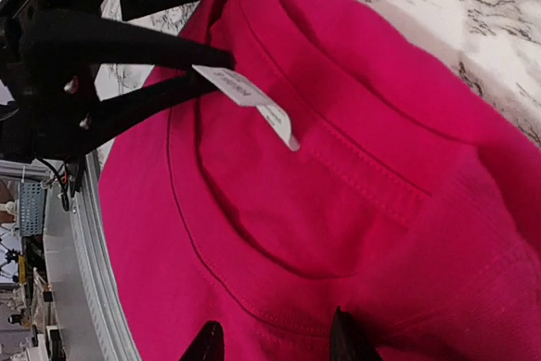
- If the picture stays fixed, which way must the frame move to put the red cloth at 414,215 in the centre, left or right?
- Right.
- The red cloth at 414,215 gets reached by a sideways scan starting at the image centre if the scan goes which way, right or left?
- Right.
